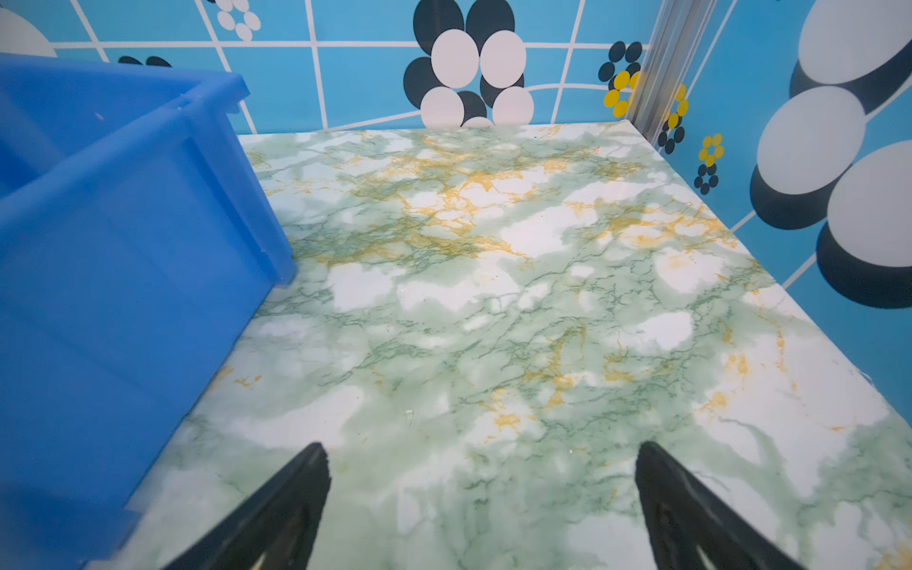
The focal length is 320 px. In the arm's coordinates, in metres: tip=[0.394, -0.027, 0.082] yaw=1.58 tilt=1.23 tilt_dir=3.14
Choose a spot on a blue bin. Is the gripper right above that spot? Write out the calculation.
Blue bin: pixel (147, 250)
Spot straight below the gripper: (466, 517)
Offset right in the picture: about -0.140 m
Offset up in the picture: about 0.072 m
Picture right, in the arm's axes = (cos(yaw), sin(yaw)) = (cos(1.58), sin(1.58)) = (-0.009, 1.000)
Picture up, in the arm's axes = (-sin(yaw), cos(yaw)) = (-1.000, -0.009)
Move = offset right * picture right + offset up * picture up = -0.140 * (-0.009, 1.000) + 0.072 * (-1.000, -0.009) = (-0.071, -0.141) m
New position = tip + move = (0.394, -0.027) + (-0.071, -0.141) = (0.323, -0.168) m
Length of the move = sqrt((-0.071)^2 + (-0.141)^2) = 0.158 m
Lined up (within 0.02 m)? 0.158 >= 0.02, so no
